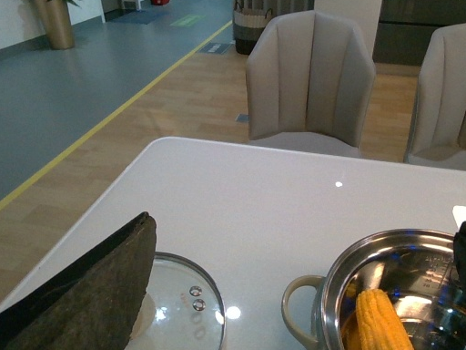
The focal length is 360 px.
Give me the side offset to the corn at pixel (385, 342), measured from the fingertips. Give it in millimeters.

Right 95mm.

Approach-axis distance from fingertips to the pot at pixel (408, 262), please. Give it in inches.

Approximately 8.4in.

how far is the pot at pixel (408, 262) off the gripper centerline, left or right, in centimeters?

Right 14.6cm.

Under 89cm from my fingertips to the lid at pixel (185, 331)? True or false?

True.

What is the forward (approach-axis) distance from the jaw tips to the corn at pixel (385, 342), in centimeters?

Approximately 11.9cm.

